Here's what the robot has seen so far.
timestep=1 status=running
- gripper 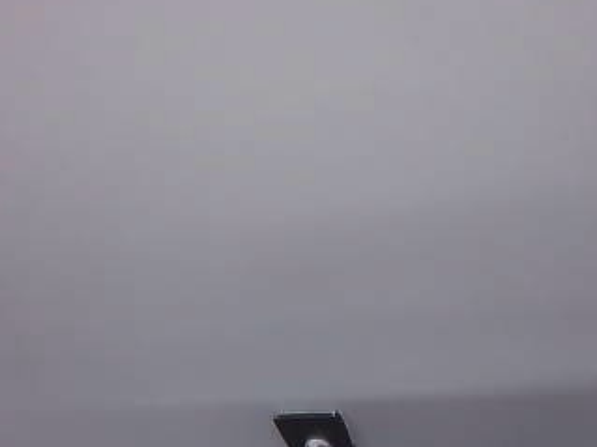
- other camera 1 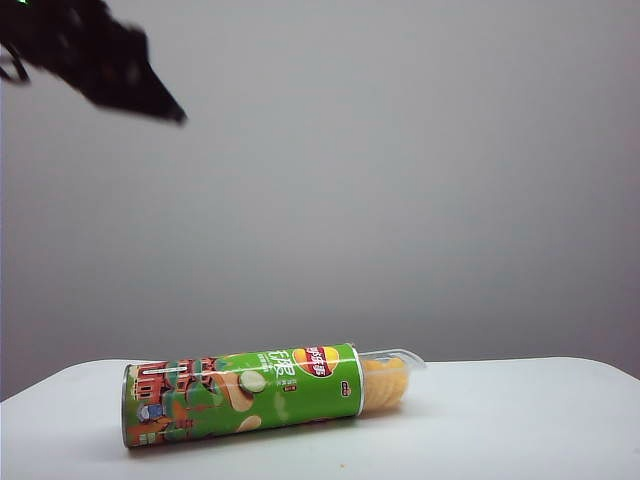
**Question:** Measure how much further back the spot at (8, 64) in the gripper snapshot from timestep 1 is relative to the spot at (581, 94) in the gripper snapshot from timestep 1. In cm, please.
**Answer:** From the camera, the spot at (8, 64) in the gripper snapshot from timestep 1 is more distant than the spot at (581, 94) in the gripper snapshot from timestep 1 by 14.7 centimetres.

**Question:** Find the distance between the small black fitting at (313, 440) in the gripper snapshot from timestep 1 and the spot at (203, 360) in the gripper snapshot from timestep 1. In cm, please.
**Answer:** The spot at (203, 360) in the gripper snapshot from timestep 1 lies at a distance from the small black fitting at (313, 440) in the gripper snapshot from timestep 1 of about 16.8 centimetres.

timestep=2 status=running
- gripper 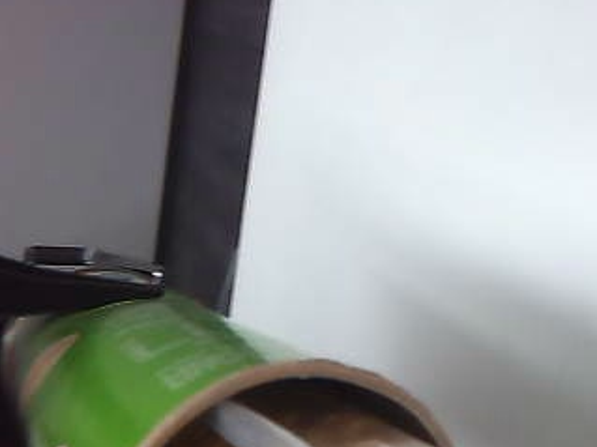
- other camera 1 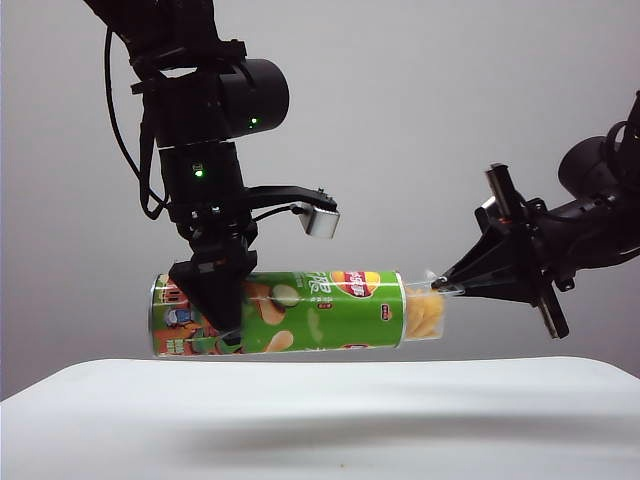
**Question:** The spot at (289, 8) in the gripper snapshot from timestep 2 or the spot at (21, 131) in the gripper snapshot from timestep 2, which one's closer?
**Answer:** Out of the spot at (21, 131) in the gripper snapshot from timestep 2 and the spot at (289, 8) in the gripper snapshot from timestep 2, closest to the camera is the spot at (289, 8) in the gripper snapshot from timestep 2.

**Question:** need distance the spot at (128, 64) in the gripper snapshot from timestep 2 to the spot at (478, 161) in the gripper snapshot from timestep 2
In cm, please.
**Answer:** Taking depth into account, the spot at (128, 64) in the gripper snapshot from timestep 2 and the spot at (478, 161) in the gripper snapshot from timestep 2 are 250.7 centimetres apart.

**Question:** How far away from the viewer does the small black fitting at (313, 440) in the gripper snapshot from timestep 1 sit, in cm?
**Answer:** The depth of the small black fitting at (313, 440) in the gripper snapshot from timestep 1 is 102.9 centimetres.

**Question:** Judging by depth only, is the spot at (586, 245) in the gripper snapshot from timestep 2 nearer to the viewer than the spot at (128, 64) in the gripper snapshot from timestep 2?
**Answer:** Yep

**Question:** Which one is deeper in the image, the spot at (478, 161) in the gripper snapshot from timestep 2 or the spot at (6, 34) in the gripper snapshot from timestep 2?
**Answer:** As for the spot at (6, 34) in the gripper snapshot from timestep 2 and the spot at (478, 161) in the gripper snapshot from timestep 2, the farther away is the spot at (6, 34) in the gripper snapshot from timestep 2.

